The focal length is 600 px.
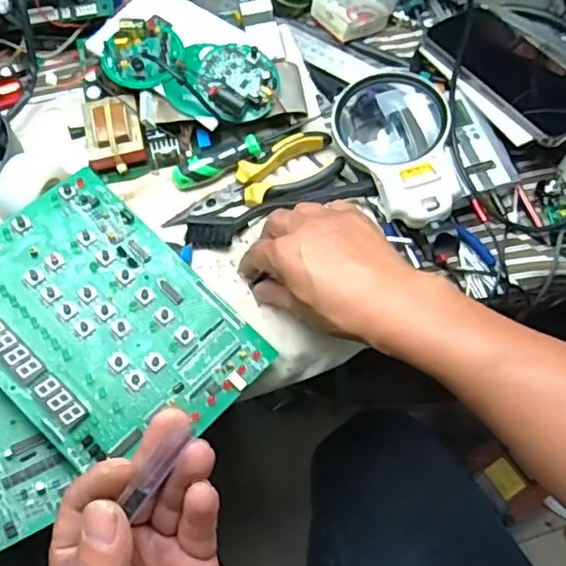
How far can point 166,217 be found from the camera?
517 mm

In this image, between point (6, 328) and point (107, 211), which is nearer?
point (6, 328)

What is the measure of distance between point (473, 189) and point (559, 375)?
21.0 centimetres

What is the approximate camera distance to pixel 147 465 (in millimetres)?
261

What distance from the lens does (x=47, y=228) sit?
0.450 meters

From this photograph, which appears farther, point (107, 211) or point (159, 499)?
point (107, 211)

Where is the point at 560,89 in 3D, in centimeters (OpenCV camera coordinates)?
(29.6, -20.7, 65.4)

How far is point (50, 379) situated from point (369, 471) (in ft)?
1.247

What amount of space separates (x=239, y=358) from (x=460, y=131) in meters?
0.272

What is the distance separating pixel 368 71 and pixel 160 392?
36.0 centimetres

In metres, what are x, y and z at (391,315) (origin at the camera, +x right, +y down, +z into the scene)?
(0.067, 0.020, 0.375)

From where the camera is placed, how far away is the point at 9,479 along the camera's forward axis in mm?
405

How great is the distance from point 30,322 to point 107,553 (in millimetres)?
220

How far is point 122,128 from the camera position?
507mm

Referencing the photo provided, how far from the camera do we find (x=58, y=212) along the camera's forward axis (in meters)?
0.456

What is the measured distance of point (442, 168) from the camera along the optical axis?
18.76 inches

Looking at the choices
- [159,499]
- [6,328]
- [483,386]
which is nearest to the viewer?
[159,499]

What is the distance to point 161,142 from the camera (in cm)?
52.1

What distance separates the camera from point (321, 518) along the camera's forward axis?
0.671 meters

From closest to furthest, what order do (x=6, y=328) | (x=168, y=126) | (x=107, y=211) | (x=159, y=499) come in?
(x=159, y=499), (x=6, y=328), (x=107, y=211), (x=168, y=126)

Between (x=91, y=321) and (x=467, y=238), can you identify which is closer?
(x=91, y=321)

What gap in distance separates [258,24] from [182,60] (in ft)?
0.295

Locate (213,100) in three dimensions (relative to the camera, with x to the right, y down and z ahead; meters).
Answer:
(-0.059, -0.153, 0.504)
